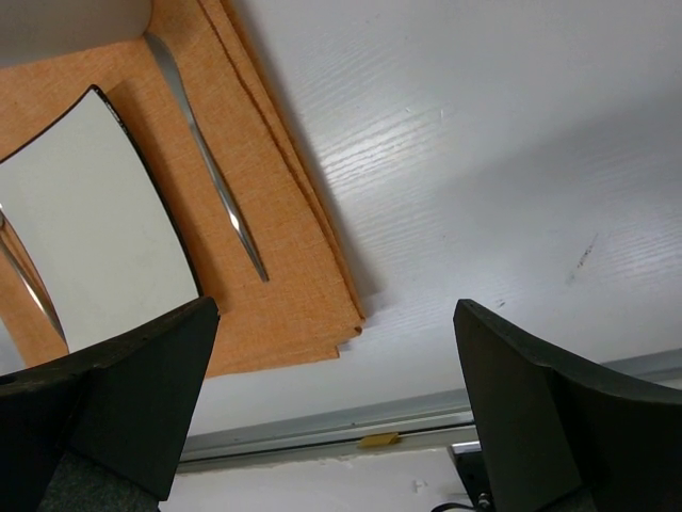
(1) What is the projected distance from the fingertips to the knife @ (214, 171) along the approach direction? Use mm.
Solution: Still 184 millimeters.
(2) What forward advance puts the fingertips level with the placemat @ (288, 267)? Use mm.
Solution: 123 millimeters.
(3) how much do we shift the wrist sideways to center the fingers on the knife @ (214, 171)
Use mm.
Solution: It comes to 105 millimeters to the left.
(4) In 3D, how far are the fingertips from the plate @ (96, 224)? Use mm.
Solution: Looks like 342 millimeters.
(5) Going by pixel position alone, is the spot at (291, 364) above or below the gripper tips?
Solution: The spot at (291, 364) appears below the gripper tips in the camera image.
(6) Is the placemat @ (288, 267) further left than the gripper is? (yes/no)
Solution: Yes
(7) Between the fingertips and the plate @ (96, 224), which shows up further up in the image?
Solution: The plate @ (96, 224) is further up in the image.
